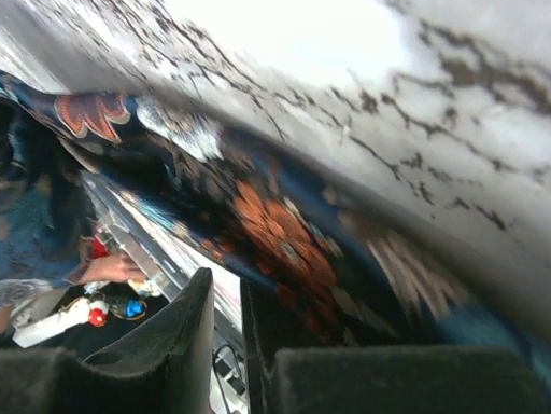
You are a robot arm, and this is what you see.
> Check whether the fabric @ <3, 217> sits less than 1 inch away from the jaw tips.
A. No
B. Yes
A.
